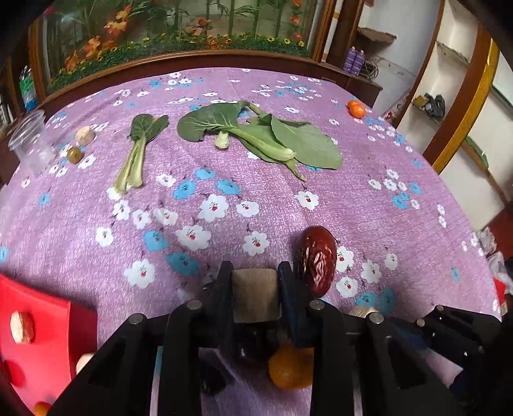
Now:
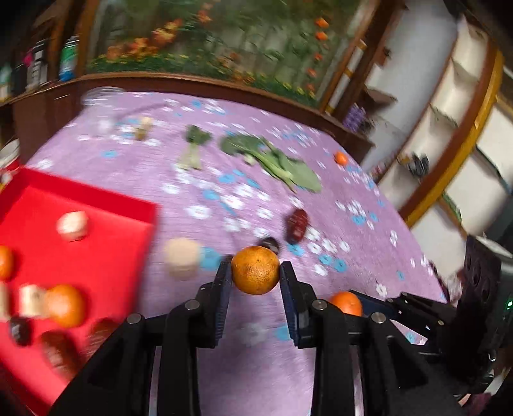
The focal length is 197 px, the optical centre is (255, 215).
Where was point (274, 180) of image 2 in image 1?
[266, 167]
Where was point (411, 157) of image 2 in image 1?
[425, 96]
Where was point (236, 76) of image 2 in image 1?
[210, 42]
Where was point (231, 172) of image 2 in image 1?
[193, 175]
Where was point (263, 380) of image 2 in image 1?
out of view
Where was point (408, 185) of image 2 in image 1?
[426, 127]
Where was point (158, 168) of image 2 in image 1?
[92, 201]
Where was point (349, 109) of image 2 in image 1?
[347, 53]
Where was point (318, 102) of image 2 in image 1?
[309, 50]
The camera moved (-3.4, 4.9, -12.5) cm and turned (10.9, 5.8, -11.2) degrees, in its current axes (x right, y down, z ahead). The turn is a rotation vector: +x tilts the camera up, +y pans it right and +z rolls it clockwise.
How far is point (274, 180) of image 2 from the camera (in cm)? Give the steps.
In image 1: (266, 167)
Lens distortion: small
With the camera's turn undone = (266, 167) rotated by (-10.9, -5.8, 11.2) degrees = (251, 206)
Disparity in y = 206 - 180 = 26 px
Pixels from centre = 206 - 215 = -9 px
Depth = (focal length × move down - pixels from centre × move ahead) / disparity = (197 × 4.9 - (-9) × (-12.5)) / 26 = (965.3 - 112.5) / 26 = 852.8 / 26 = 32.8 cm
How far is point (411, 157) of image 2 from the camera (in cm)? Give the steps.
In image 1: (425, 96)
Lens distortion: too large to triangulate
Estimated depth ≈ 103.4 cm
